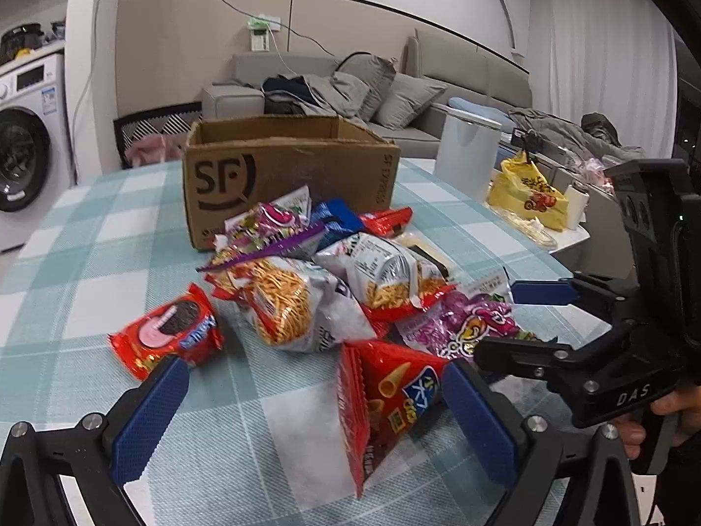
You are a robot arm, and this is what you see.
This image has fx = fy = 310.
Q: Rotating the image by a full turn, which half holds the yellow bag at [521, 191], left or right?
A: right
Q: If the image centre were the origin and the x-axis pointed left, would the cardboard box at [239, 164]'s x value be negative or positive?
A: positive
